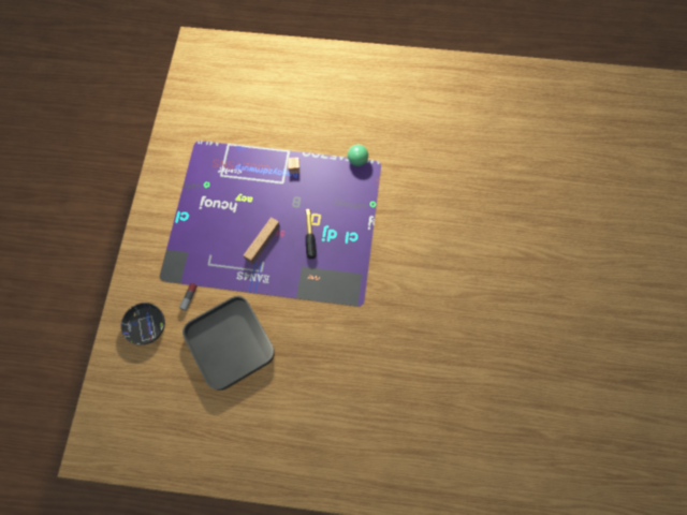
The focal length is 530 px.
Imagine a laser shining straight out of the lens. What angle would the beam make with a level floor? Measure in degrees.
70
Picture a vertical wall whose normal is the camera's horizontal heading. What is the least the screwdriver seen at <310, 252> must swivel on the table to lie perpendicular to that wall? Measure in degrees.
4
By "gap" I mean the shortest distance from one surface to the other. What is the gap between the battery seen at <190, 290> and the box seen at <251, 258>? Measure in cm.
10.0
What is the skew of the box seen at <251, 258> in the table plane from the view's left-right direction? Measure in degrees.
58
